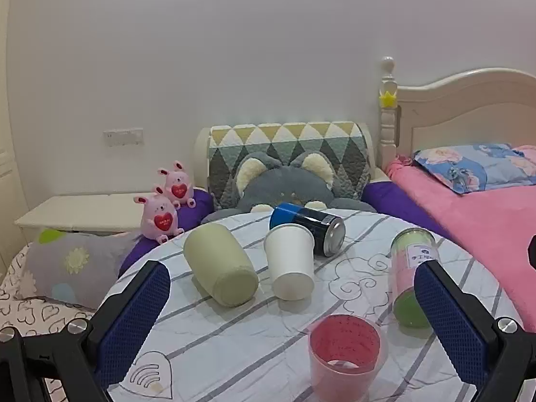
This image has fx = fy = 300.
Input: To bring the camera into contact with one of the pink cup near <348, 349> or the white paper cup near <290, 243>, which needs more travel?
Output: the white paper cup
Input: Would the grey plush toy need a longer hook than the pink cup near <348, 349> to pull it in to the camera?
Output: yes
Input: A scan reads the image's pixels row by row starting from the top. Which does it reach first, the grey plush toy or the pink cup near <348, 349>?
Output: the grey plush toy
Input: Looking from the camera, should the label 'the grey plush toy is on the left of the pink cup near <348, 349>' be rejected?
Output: no
